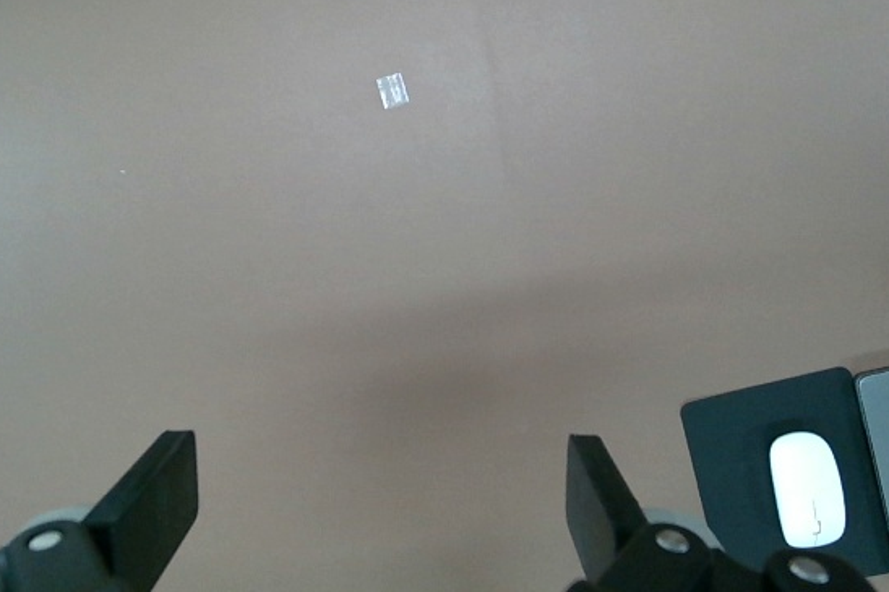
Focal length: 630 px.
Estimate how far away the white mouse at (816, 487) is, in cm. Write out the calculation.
Physical size ≈ 6.1 cm
Edges: (774, 494), (841, 483)
Apparent size = √((841 − 774)² + (494 − 483)²) = 68 px
Distance = focal length × physical size / apparent size = 630 × 6.1 / 68 = 56.5 cm
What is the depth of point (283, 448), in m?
0.632
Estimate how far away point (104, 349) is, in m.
0.637
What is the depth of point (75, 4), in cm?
61.2
